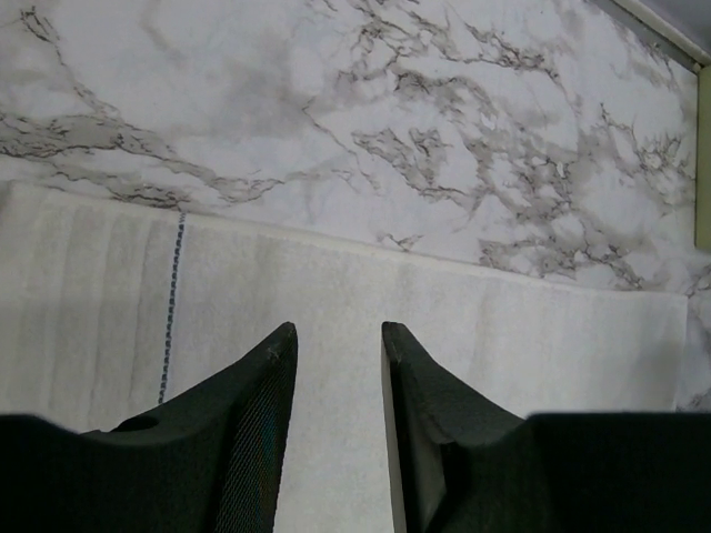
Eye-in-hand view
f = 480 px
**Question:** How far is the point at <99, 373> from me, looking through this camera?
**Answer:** Close to 20.2 cm.

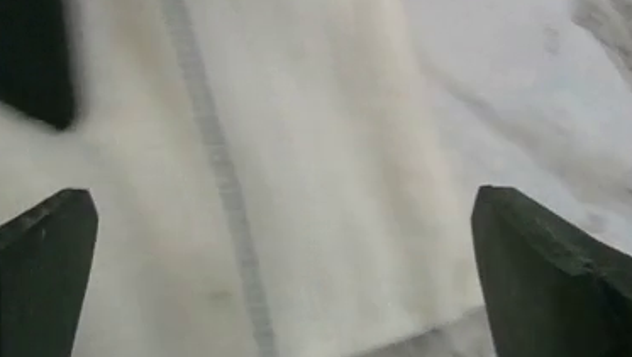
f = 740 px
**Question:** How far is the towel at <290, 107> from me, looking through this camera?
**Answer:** Close to 27.2 cm.

